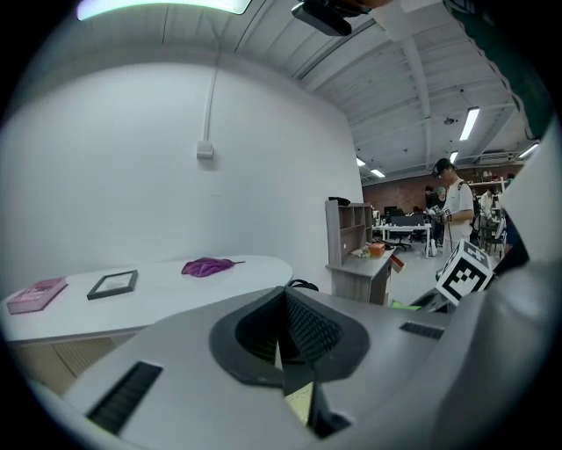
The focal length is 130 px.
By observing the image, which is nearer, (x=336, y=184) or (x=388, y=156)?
(x=336, y=184)

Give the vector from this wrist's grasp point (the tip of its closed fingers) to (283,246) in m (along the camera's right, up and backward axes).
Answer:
(0.010, -0.100, -0.793)

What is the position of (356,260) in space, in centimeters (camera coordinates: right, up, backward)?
(74.5, -35.5, -116.8)

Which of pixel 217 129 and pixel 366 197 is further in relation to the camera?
pixel 366 197

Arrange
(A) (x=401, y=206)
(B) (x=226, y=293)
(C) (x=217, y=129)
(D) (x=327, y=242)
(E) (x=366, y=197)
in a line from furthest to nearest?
(E) (x=366, y=197) → (A) (x=401, y=206) → (D) (x=327, y=242) → (C) (x=217, y=129) → (B) (x=226, y=293)

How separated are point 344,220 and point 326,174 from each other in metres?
0.51

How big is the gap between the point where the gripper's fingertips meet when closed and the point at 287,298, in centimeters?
1.3

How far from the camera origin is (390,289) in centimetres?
153.0

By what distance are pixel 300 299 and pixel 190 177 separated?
29.88 inches

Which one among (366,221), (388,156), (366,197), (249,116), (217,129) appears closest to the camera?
(217,129)

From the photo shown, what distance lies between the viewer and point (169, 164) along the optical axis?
20.69 inches

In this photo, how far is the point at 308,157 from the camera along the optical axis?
1.06 m

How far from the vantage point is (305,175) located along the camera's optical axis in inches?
40.62

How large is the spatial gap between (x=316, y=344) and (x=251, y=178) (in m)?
0.82

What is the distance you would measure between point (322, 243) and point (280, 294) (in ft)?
3.68

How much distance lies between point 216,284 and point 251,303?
30.5 centimetres

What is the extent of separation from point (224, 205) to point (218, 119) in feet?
1.82

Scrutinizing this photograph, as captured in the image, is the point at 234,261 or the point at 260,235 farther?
the point at 260,235

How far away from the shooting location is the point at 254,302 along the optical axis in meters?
0.08

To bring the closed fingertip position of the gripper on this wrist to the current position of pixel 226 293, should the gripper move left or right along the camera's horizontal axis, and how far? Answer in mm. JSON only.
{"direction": "left", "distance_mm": 135}

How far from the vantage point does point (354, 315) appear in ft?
0.20

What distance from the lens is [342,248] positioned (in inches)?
52.79

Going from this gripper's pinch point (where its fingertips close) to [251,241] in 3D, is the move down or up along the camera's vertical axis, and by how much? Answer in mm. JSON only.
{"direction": "down", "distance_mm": 48}

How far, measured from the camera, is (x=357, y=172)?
5.470 ft

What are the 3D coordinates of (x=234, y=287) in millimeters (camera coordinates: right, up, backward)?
(-115, -160, -305)

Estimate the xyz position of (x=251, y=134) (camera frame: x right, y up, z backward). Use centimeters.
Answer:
(-19.3, 59.5, -77.3)

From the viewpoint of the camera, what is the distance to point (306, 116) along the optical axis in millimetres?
1078
